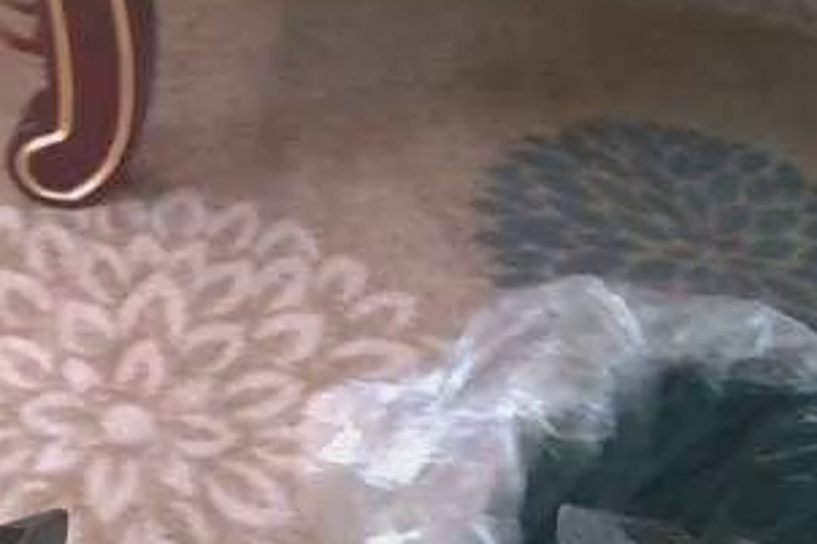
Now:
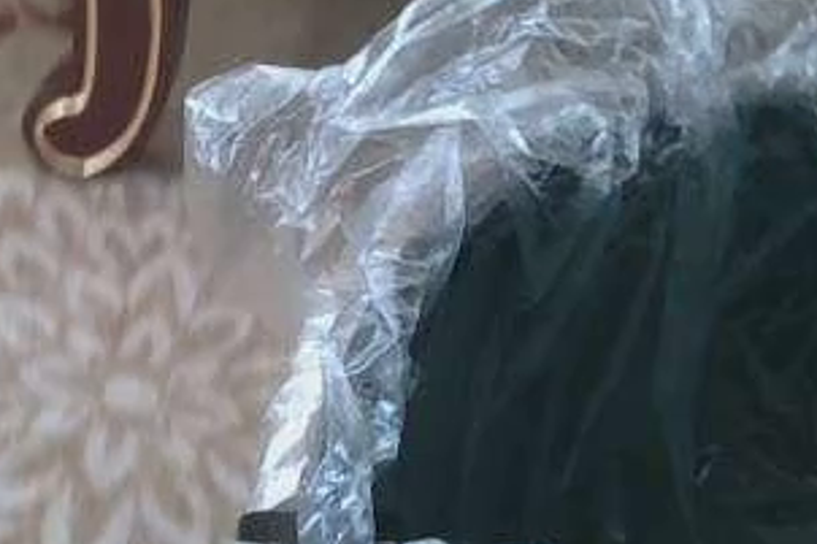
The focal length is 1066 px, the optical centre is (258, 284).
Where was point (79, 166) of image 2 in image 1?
[63, 197]
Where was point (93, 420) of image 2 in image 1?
[93, 453]
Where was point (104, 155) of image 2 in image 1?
[86, 185]
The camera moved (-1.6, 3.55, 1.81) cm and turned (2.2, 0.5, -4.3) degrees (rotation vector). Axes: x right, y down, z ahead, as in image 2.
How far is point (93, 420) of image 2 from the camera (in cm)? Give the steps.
Match in image 1: (93, 453)
Lens distortion: small
With the camera's turn undone = (93, 453) rotated by (-2.2, -0.5, 4.3) degrees = (68, 482)
Parallax in y = 482 - 420 = 62 px
Pixels from centre = 482 - 284 = 198 px
Depth = (focal length * move down - pixels from centre * move ahead) / parallax = (1066 * 3.55 - 198 * 1.81) / 62 = (3784.3 - 358.38) / 62 = 3425.92 / 62 = 55.3 cm
